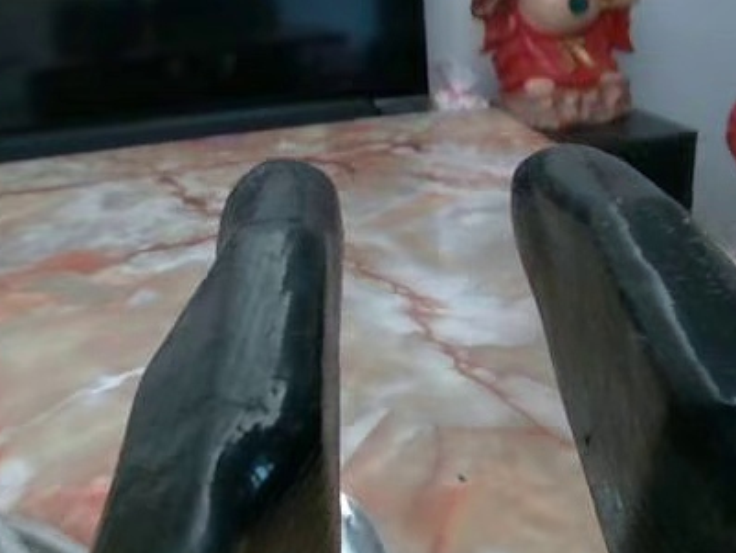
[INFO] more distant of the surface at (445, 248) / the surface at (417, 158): surface at (417, 158)
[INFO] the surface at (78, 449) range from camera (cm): 32
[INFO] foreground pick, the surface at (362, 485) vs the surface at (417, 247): surface at (362, 485)
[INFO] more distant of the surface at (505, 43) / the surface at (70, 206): surface at (505, 43)
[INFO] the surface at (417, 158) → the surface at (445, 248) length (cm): 23
